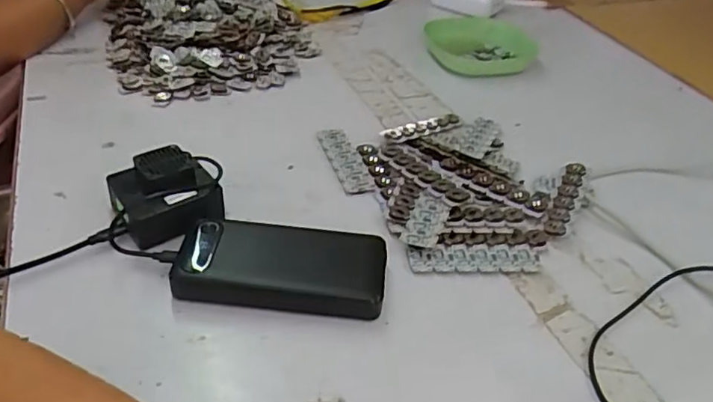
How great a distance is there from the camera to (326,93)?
2.304ft

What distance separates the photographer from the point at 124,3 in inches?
32.40

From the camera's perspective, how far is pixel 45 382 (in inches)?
10.06

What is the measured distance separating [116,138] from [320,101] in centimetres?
22.9

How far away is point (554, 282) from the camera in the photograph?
0.480m

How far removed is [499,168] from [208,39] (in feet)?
1.312

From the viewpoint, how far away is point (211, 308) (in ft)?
1.405

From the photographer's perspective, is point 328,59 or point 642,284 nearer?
point 642,284

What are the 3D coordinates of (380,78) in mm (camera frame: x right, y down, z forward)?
(31, -158, 752)

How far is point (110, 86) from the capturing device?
2.186ft

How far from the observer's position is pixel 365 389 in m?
0.381

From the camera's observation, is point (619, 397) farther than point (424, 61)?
No

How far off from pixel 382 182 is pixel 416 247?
0.314 feet

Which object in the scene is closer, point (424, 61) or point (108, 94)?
point (108, 94)

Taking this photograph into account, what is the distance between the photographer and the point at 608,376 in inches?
16.21

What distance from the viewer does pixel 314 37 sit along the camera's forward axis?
0.820 meters

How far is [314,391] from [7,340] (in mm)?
183

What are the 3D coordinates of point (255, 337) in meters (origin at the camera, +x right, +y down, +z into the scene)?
(-0.072, 0.096, 0.413)

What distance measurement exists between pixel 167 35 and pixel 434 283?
1.629 feet

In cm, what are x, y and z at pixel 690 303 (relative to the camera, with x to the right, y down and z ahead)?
(26.7, 8.2, 47.5)

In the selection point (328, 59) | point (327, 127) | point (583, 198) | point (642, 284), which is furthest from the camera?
point (328, 59)

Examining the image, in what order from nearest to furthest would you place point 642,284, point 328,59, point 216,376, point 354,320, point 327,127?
point 216,376, point 354,320, point 642,284, point 327,127, point 328,59

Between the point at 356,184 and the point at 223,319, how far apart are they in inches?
7.59
